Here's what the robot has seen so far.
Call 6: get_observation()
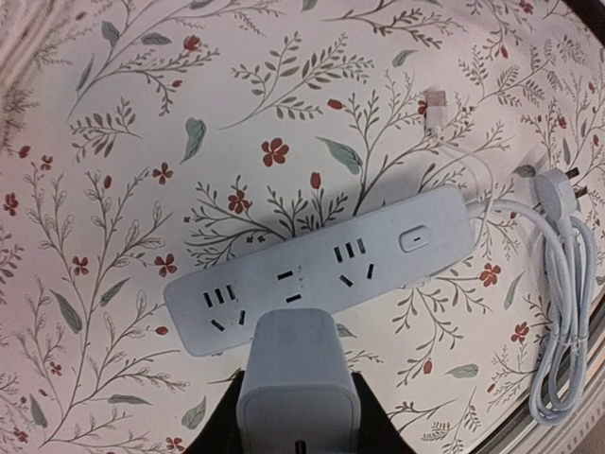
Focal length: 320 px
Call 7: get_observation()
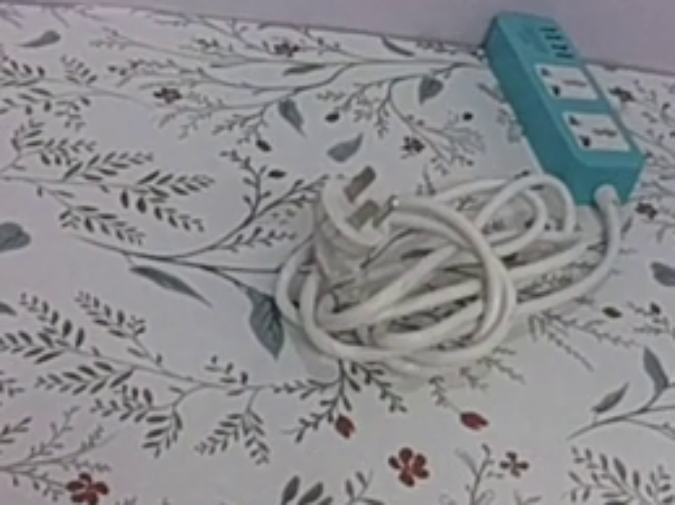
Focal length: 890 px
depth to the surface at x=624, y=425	388 mm
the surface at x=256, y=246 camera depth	428 mm
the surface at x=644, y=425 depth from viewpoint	390 mm
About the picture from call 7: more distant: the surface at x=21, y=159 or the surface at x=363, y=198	the surface at x=21, y=159
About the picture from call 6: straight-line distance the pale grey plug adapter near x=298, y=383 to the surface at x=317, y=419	10 mm
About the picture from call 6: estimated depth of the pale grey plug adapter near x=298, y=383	61 mm
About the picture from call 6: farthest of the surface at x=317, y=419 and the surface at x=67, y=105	the surface at x=67, y=105
